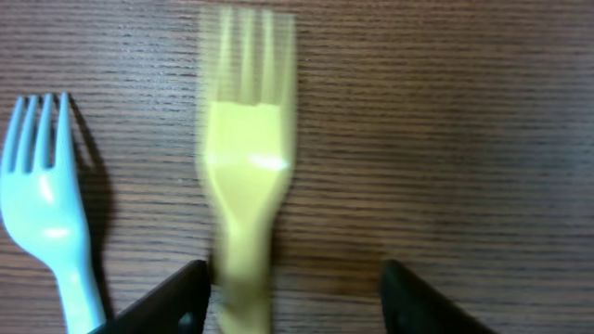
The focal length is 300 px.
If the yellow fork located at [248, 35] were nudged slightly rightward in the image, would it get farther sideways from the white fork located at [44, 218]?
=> yes
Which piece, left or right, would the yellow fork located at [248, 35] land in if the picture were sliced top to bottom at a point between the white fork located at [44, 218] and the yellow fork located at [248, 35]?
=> right
